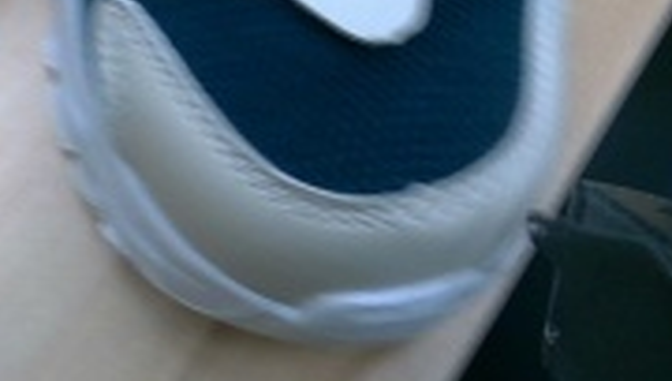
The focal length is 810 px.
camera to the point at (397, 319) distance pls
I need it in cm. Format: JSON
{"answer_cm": 13.7}
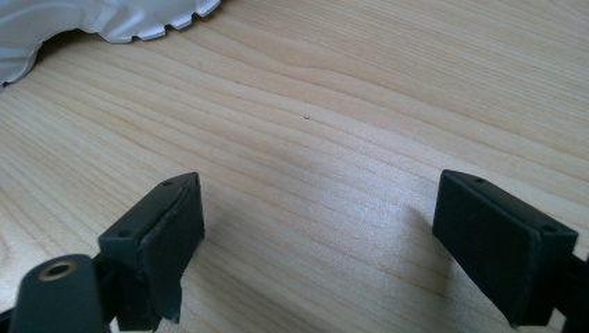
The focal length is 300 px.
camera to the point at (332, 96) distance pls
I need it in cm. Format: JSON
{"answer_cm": 13.3}
